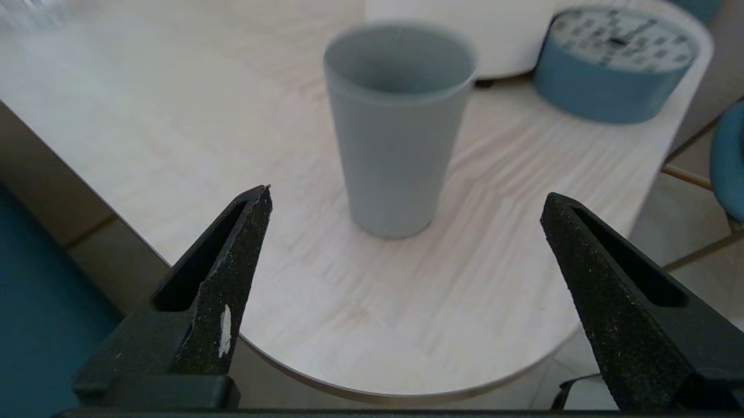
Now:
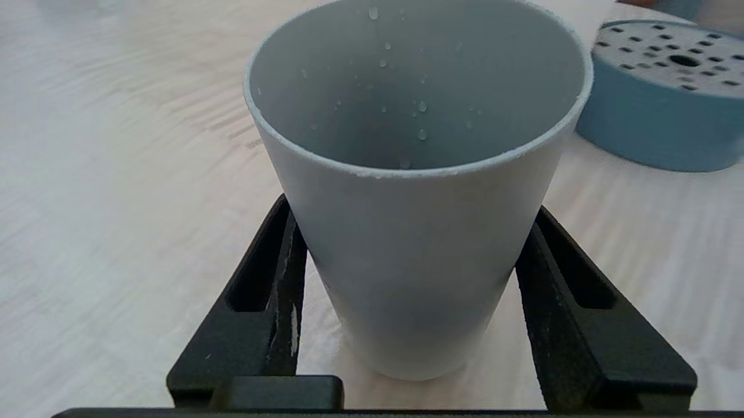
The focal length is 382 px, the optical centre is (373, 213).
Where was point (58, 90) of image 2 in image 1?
[156, 45]
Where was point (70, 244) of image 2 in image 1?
[182, 146]
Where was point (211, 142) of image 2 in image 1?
[269, 87]
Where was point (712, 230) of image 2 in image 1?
[606, 161]
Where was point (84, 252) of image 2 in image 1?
[192, 151]
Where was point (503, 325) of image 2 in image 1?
[448, 204]
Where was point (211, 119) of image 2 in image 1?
[269, 71]
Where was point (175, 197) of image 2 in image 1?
[246, 122]
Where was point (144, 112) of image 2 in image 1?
[220, 64]
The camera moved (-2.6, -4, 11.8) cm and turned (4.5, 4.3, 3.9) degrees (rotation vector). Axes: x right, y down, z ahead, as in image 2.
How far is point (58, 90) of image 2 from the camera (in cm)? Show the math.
Match in image 1: (156, 45)
Lens distortion: small
Without the rotation = (156, 45) rotated by (-4.5, -4.3, -3.9) degrees = (113, 89)
Parallax in x = 113 - 58 = 55 px
Pixels from centre = 113 - 373 = -260 px
Depth = (focal length * move right - pixels from centre * move ahead) / parallax = (382 * (-2.6) - (-260) * 11.8) / 55 = (-993.2 - (-3068)) / 55 = 2074.8 / 55 = 37.7 cm
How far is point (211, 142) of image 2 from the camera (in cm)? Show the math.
Match in image 1: (269, 87)
Lens distortion: small
Without the rotation = (269, 87) rotated by (-4.5, -4.3, -3.9) degrees = (233, 125)
Parallax in x = 233 - 211 = 22 px
Pixels from centre = 233 - 373 = -140 px
Depth = (focal length * move right - pixels from centre * move ahead) / parallax = (382 * (-2.6) - (-140) * 11.8) / 22 = (-993.2 - (-1652)) / 22 = 658.8 / 22 = 29.9 cm
